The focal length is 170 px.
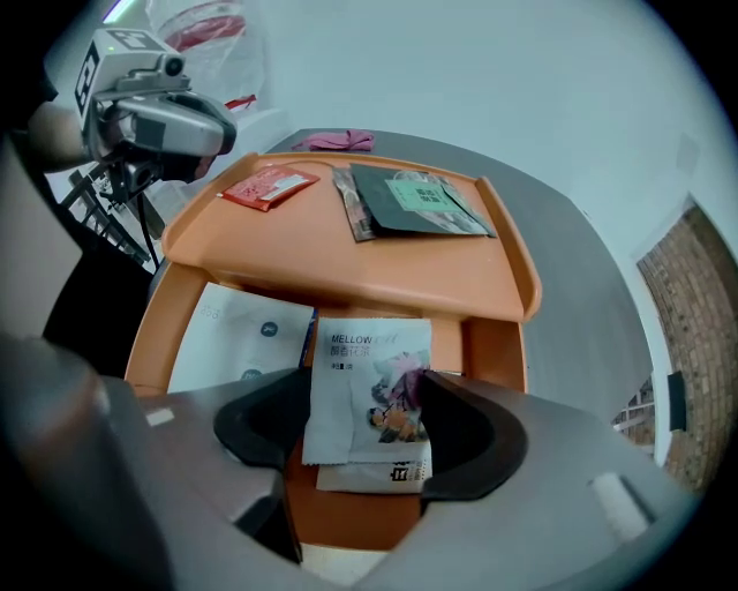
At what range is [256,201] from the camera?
100 mm

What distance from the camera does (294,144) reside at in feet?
1.17

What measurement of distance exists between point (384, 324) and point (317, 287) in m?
0.04

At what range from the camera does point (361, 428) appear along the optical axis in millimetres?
77

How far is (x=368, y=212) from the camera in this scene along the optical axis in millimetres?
94

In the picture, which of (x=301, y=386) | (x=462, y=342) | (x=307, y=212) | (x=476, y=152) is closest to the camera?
(x=301, y=386)

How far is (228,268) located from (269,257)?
0.03 meters

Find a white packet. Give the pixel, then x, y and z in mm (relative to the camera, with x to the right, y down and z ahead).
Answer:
(243,341), at (-86, 36, 104)

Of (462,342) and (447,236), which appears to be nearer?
(447,236)

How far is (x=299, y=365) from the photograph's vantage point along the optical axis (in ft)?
0.34

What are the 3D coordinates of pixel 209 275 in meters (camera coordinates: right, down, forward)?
(-0.126, -0.011, 0.110)

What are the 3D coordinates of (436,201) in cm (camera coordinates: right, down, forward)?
(4.5, -5.8, 10.3)

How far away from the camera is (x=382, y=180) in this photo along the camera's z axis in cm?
10.6

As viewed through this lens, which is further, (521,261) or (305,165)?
(305,165)

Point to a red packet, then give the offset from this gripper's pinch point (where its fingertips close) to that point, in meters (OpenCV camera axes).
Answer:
(268, 186), offset (-0.068, -0.130, 0.003)

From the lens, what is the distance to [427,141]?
1.439ft

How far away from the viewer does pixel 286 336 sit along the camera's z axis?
11.2 centimetres

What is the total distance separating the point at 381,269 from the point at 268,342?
0.09 m

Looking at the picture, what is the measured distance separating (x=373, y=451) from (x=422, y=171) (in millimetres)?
204
